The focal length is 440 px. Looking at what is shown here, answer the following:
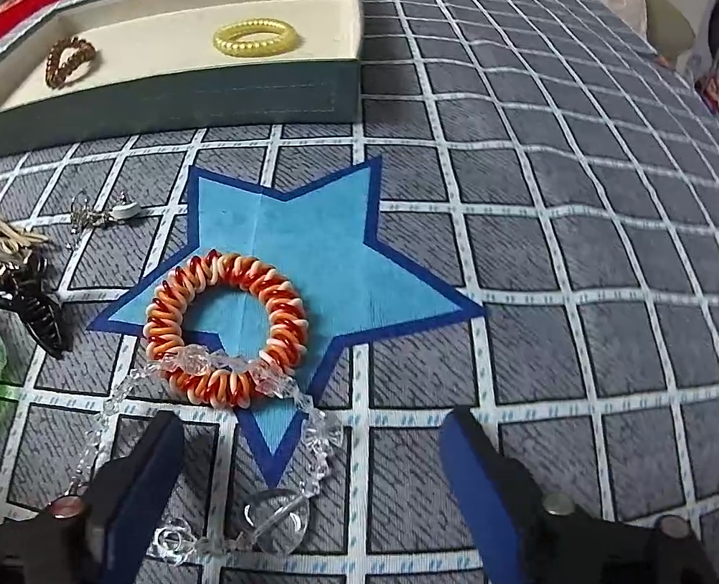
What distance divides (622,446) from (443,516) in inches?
2.62

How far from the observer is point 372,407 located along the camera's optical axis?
129 mm

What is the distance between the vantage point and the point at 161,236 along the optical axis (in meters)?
0.163

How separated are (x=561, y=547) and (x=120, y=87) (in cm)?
23.9

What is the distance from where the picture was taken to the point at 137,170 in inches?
7.36

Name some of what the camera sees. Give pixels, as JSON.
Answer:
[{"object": "clear bead chain", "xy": [273, 522]}, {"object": "orange-and-white spiral hair tie", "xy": [226, 339]}]

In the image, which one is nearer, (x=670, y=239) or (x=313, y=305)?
(x=313, y=305)

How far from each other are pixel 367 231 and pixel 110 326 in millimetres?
102

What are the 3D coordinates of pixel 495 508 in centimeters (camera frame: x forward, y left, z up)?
(7.8, -2.8, -4.3)

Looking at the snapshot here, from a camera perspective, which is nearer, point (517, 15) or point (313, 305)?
point (313, 305)

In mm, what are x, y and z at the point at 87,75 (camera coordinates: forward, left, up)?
(247, 192, 161)

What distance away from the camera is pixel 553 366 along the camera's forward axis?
138mm

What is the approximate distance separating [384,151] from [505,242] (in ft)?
0.228

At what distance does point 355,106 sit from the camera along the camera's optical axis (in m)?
0.199

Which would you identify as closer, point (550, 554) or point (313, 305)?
point (550, 554)

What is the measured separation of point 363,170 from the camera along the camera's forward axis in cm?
18.7

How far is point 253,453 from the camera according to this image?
0.119 m

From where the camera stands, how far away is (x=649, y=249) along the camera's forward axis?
17.0 centimetres
